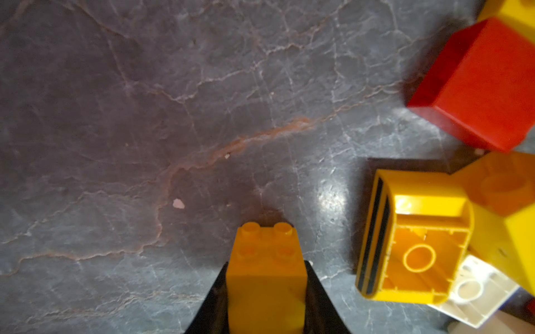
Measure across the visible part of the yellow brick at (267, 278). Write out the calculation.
Physical size ≈ 3.2 cm
Edge pixels: (226, 278), (307, 278)
Apparent size = 307 - 226 = 81 px
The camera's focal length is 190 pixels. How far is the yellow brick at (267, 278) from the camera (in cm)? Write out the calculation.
Depth = focal length × physical size / apparent size = 190 × 3.2 / 81 = 7.5 cm
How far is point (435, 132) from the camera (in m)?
0.088
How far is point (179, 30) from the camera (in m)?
0.083
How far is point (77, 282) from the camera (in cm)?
12.1
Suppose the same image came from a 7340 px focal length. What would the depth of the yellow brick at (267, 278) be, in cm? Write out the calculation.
Depth = focal length × physical size / apparent size = 7340 × 3.2 / 81 = 290.0 cm
